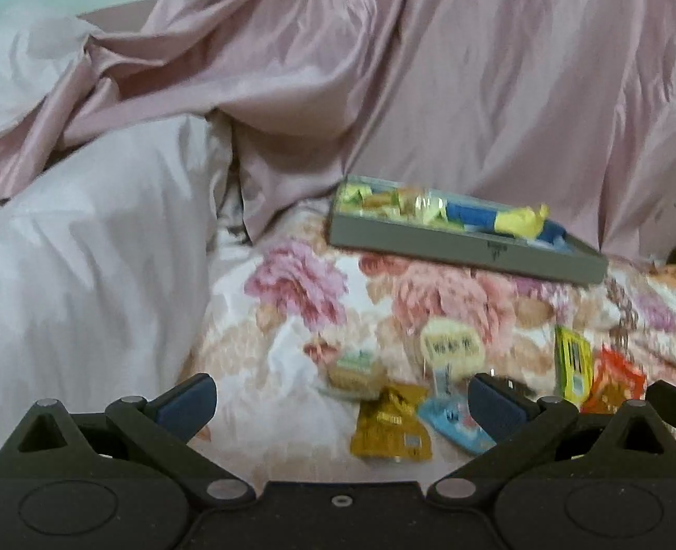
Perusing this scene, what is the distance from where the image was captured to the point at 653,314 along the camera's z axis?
40.7cm

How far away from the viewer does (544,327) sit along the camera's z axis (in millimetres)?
418

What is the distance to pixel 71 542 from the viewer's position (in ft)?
0.12

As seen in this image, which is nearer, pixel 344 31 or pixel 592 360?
pixel 592 360

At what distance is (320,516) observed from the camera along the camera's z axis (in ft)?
0.17

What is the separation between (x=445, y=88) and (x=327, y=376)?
536 millimetres

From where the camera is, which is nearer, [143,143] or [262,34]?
[143,143]

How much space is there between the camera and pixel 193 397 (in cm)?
11.5

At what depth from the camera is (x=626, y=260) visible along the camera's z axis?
0.66 metres

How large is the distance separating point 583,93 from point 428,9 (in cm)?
34.1

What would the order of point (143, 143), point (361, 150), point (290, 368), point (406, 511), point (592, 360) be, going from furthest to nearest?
point (361, 150) > point (592, 360) > point (290, 368) > point (143, 143) > point (406, 511)

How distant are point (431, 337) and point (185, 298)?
23.1 cm

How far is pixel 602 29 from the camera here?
1.599 ft

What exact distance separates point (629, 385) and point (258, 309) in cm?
44.2

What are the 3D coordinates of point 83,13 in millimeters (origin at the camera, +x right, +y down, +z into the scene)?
(-558, -576, 568)

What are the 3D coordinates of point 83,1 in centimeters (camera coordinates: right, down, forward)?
(-56.3, -60.6, 55.8)

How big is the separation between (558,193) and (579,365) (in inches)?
18.30

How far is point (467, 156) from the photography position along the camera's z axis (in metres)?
0.64

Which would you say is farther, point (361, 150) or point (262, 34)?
point (361, 150)

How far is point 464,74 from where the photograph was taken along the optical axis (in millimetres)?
598

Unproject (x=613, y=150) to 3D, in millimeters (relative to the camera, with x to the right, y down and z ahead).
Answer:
(617, -285, 684)

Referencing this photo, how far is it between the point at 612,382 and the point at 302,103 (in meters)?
0.48

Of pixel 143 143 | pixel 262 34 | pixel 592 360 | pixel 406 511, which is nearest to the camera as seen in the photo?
pixel 406 511
